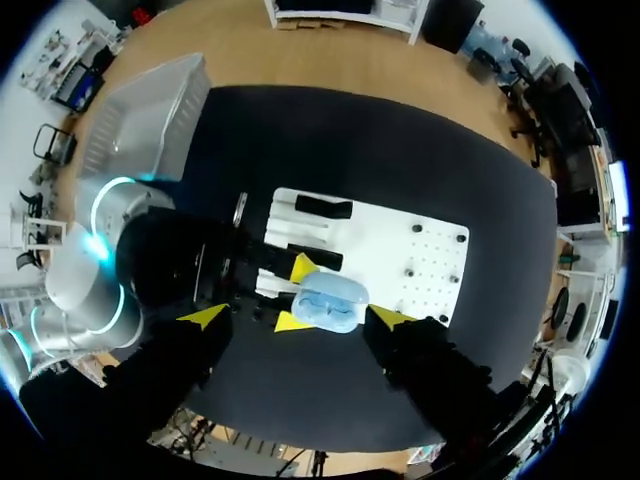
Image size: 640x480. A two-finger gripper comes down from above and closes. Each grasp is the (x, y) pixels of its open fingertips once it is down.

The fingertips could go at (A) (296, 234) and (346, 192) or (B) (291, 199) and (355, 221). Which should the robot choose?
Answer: B

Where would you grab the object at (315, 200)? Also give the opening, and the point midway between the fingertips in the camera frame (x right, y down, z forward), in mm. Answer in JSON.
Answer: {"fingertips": [[291, 202], [355, 215]], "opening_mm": 84, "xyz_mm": [21, -31, 265]}

